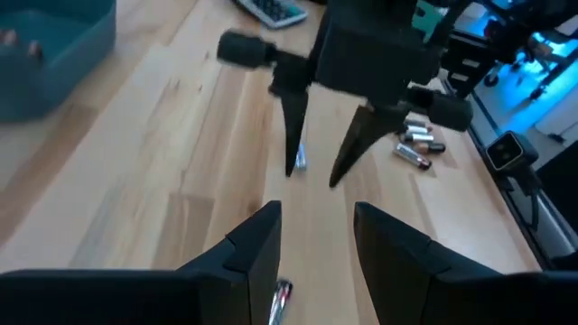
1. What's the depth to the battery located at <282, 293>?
228mm
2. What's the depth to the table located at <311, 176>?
321mm
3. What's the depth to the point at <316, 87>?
435mm
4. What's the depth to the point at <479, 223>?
345mm
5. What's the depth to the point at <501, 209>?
370mm
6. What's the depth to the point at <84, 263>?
209mm
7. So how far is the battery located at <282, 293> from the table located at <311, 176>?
132mm
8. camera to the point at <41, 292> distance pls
35mm
